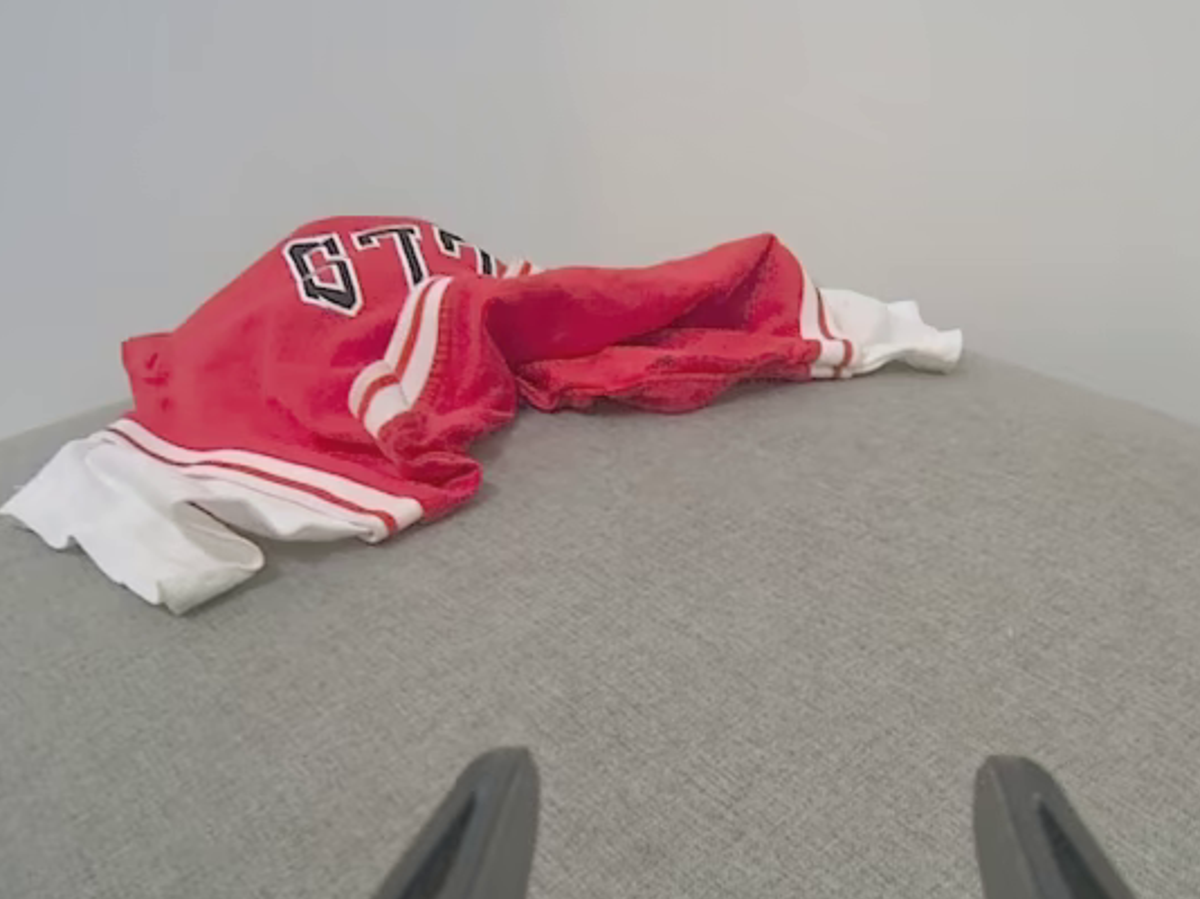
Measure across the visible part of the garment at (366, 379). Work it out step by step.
Real span ~ 30.7 cm
Edges: (18, 490), (782, 247)
Apparent span = sqrt((782 - 18)**2 + (490 - 247)**2) = 802 px
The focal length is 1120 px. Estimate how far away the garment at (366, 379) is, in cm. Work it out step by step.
Distance = focal length * real span / apparent span = 1120 * 30.7 / 802 = 42.9 cm
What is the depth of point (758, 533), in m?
0.33
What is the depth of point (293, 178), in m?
0.93
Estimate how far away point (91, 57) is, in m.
0.82
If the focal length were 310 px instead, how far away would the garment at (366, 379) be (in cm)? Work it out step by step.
Distance = focal length * real span / apparent span = 310 * 30.7 / 802 = 11.9 cm
